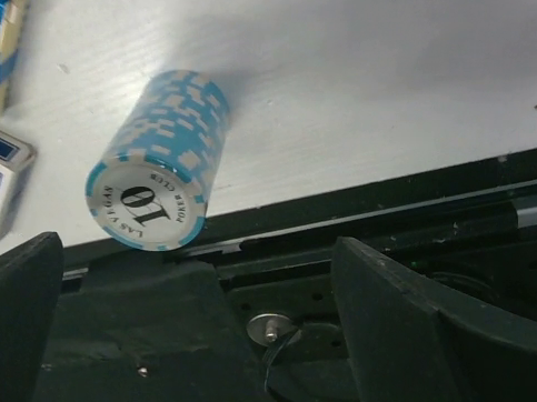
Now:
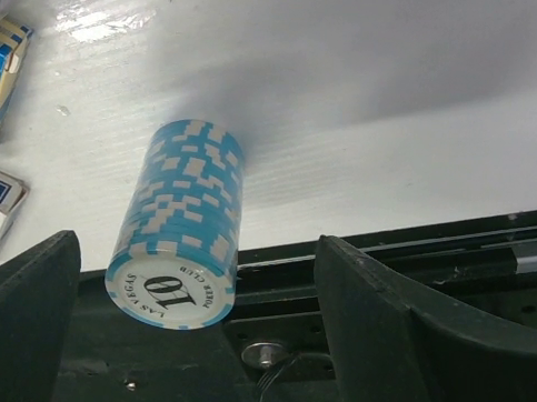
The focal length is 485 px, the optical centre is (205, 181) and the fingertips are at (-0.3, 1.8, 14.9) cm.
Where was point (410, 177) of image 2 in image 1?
[395, 119]
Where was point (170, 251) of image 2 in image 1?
[139, 156]
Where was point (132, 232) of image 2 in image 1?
[111, 148]
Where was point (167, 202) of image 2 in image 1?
[144, 124]
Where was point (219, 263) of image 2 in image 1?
[187, 171]
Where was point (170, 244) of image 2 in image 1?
[140, 150]
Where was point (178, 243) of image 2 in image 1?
[147, 150]
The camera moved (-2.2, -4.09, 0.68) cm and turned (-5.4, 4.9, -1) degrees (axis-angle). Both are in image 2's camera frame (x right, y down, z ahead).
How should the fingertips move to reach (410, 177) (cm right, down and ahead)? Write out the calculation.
Same point in image 1: (395, 119)
Lens distortion: small
Without the rotation = (395, 119) rotated by (5.4, -4.9, 1) degrees = (353, 77)
Shift in y = 77 − 177 = -100 px
Pixels from centre = 77 − 181 = -104 px
Depth = (focal length × move down − pixels from centre × move ahead) / shift = (485 × (-4.09) − (-104) × 0.68) / (-100) = (-1983.65 − (-70.72)) / (-100) = -1912.93 / (-100) = 19.1 cm
Right of the camera = (x − centre x) × depth / focal length = (410 − 205) × 19.1 / 485 = 8.1 cm
Down from the camera = (y − centre y) × depth / focal length = (177 − 181) × 19.1 / 485 = -0.2 cm
From the fingertips = (right, down, depth) − fingertips = (8.1, -0.2, 19.1) − (-0.3, 1.8, 14.9) = (8.4, -2.0, 4.2) cm
Between the fingers? no
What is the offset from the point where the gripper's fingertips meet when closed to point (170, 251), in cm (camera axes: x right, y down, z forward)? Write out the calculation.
Same point in image 1: (139, 156)
Lens distortion: small
Without the rotation = (139, 156) rotated by (5.4, -4.9, 1) degrees = (96, 107)
Shift in y = 107 − 251 = -144 px
Pixels from centre = 107 − 181 = -74 px
Depth = (focal length × move down − pixels from centre × move ahead) / shift = (485 × (-4.09) − (-74) × 0.68) / (-144) = (-1983.65 − (-50.32)) / (-144) = -1933.33 / (-144) = 13.4 cm
Right of the camera = (x − centre x) × depth / focal length = (170 − 205) × 13.4 / 485 = -1.0 cm
Down from the camera = (y − centre y) × depth / focal length = (251 − 181) × 13.4 / 485 = 1.9 cm
From the fingertips = (right, down, depth) − fingertips = (-1.0, 1.9, 13.4) − (-0.3, 1.8, 14.9) = (-0.7, 0.1, -1.5) cm
Between the fingers? maybe
